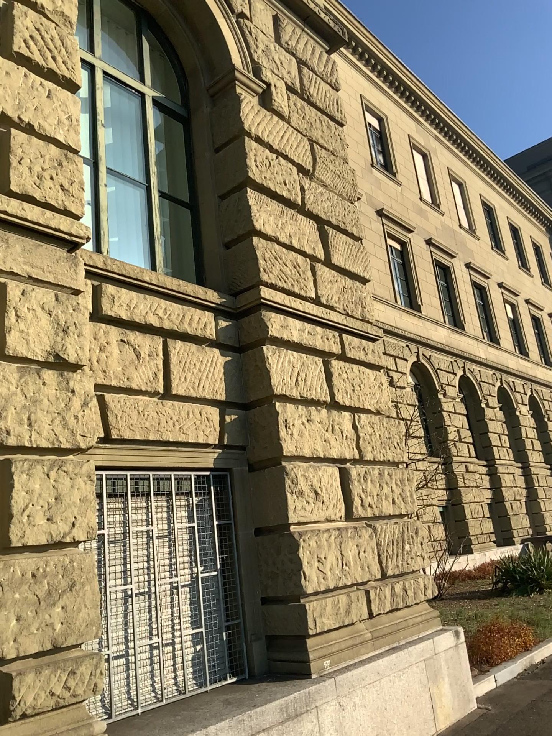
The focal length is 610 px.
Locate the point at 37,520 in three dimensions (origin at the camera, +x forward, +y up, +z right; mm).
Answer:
(3143, -823, -1219)

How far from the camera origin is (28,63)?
399cm

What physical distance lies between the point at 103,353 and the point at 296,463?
5.91ft

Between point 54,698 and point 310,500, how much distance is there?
8.00ft

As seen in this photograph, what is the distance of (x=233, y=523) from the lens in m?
4.88

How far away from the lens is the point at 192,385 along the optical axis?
486cm

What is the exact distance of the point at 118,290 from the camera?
4438 mm

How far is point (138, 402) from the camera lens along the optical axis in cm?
433

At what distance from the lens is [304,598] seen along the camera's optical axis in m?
4.63

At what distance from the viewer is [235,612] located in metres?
4.70

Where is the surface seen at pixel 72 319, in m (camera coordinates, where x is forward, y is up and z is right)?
(3.69, 0.25, -1.23)

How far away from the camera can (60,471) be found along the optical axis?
3.32 metres

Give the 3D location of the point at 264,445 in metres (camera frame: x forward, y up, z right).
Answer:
(4.97, -0.69, -0.08)

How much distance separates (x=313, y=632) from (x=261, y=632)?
0.41m

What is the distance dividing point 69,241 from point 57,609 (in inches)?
84.8

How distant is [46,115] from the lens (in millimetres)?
3955
